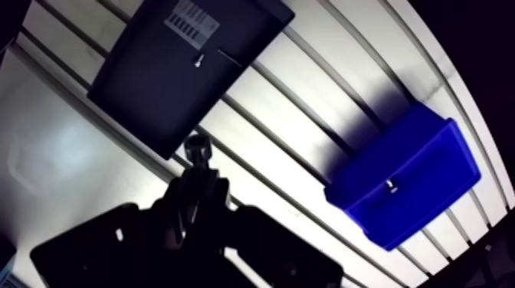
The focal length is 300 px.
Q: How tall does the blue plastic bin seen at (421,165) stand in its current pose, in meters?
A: 0.076 metres
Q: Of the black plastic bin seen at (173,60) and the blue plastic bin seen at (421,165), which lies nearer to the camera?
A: the black plastic bin
